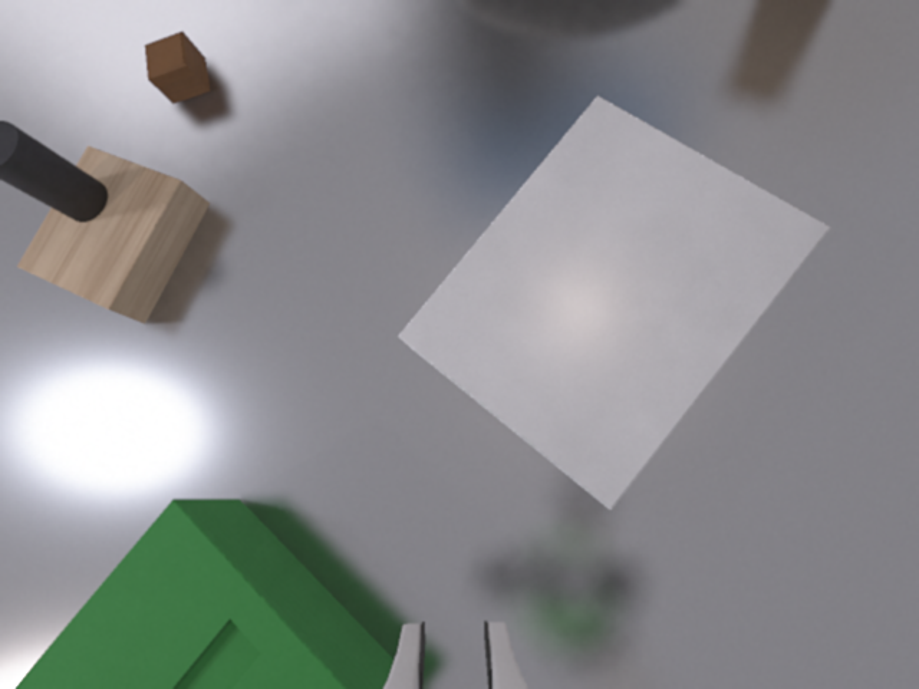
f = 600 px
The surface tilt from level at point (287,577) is 90°.
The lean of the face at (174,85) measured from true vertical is 0°.
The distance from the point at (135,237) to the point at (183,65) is 0.106 meters.
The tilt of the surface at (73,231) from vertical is 90°.
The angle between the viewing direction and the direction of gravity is 18°.
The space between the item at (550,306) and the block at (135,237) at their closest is 0.150 meters.
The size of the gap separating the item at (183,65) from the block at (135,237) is 0.049 meters.
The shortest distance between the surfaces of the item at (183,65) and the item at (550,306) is 0.208 meters.
